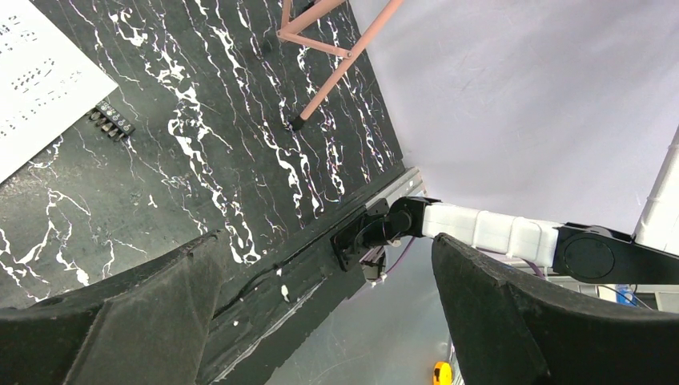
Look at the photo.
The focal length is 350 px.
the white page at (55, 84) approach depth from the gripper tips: 201 mm.
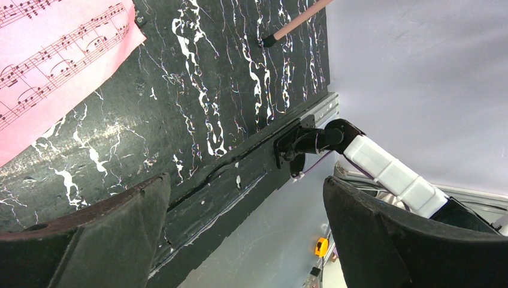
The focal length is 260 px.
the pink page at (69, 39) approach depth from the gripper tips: 137 mm.
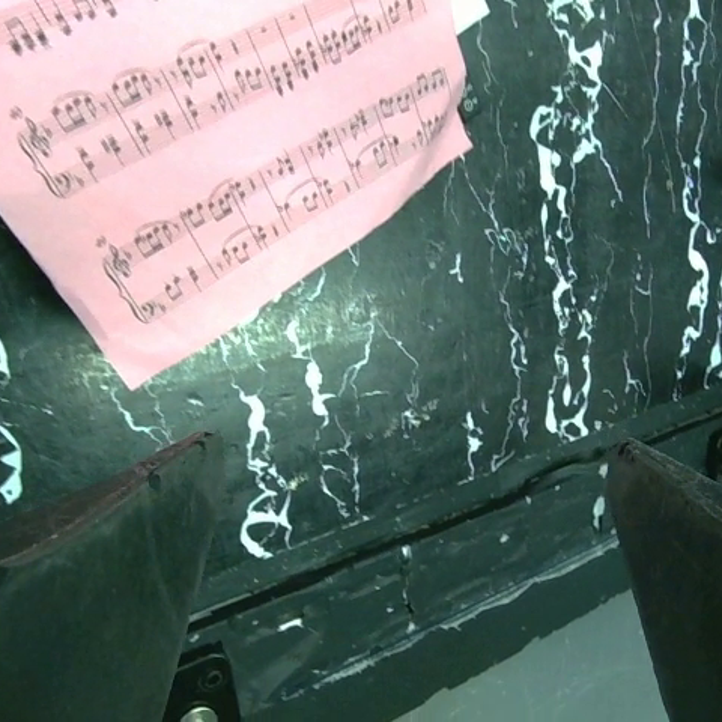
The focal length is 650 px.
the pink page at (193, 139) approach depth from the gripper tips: 141 mm.
